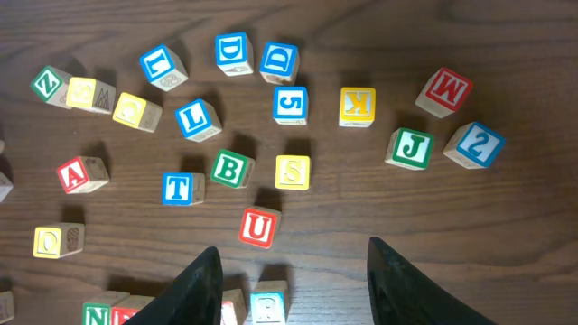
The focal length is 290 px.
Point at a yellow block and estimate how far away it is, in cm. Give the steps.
Pixel: (293, 165)
Opposite edges: (275, 171), (309, 173)
Size in the image = √((309 - 275)² + (173 - 171)²) = 34 px
Physical size ≈ 3.0 cm
Depth = focal length · physical size / size in the image = 290 · 3.0 / 34 = 25.6 cm
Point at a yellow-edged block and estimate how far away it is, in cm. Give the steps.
Pixel: (83, 85)
Opposite edges: (79, 106), (83, 78)
Size in the image = √((83 - 79)² + (106 - 78)²) = 28 px
Physical size ≈ 3.0 cm
Depth = focal length · physical size / size in the image = 290 · 3.0 / 28 = 31.1 cm
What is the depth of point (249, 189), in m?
0.298
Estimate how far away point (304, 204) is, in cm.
28.9
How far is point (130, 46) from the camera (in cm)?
32.7
